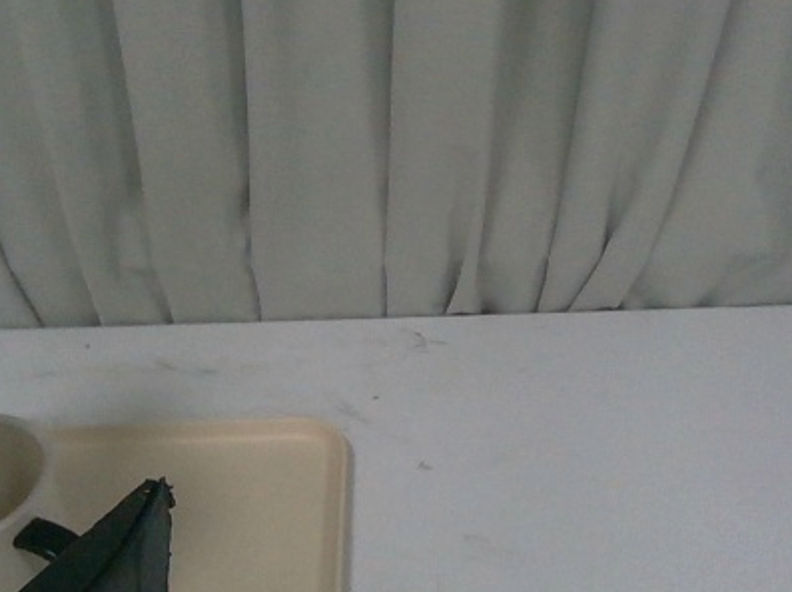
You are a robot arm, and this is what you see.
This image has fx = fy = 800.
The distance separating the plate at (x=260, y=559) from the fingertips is 0.36 meters.
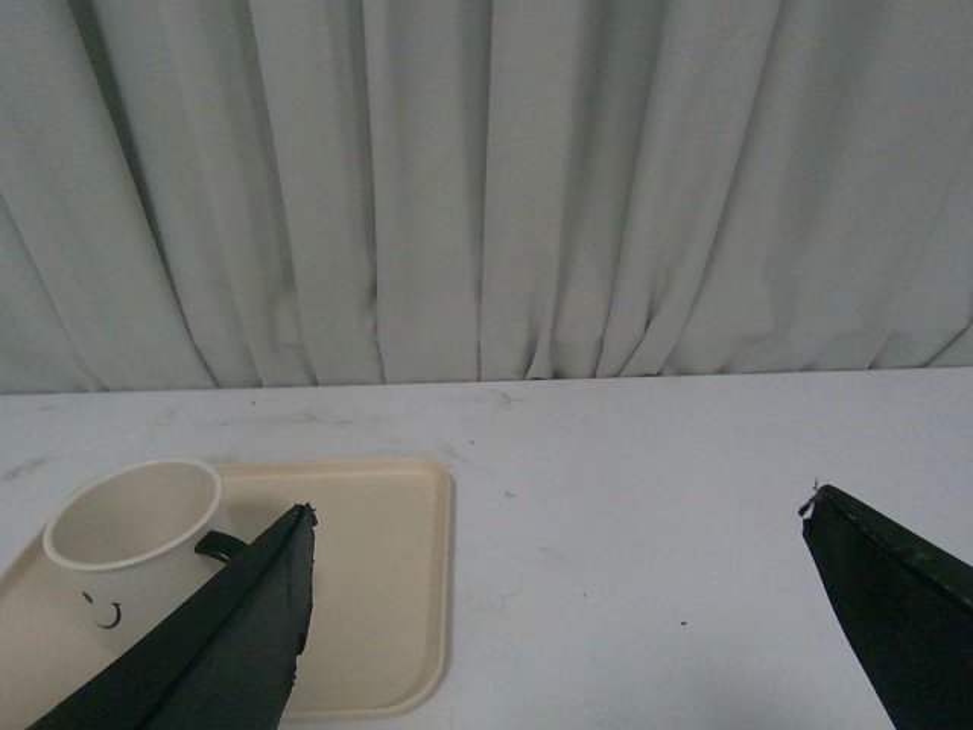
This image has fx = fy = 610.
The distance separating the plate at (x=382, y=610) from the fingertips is 0.33 meters.
